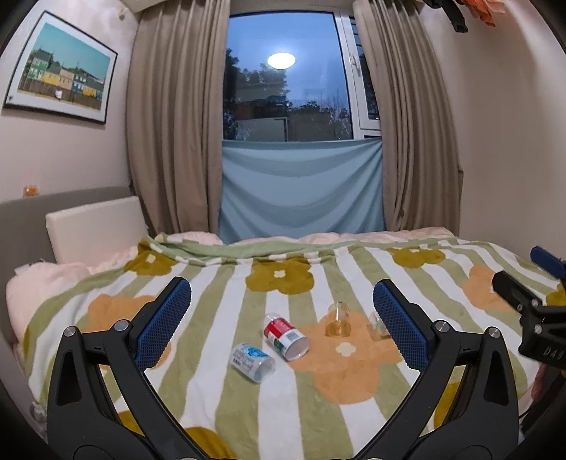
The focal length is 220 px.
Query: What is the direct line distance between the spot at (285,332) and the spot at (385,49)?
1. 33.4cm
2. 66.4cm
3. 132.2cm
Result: 3. 132.2cm
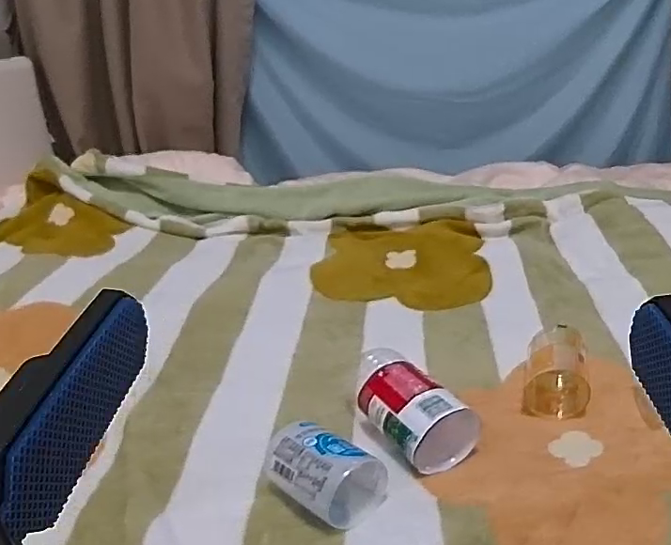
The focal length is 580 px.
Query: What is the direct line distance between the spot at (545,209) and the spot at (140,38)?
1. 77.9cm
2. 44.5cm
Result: 1. 77.9cm
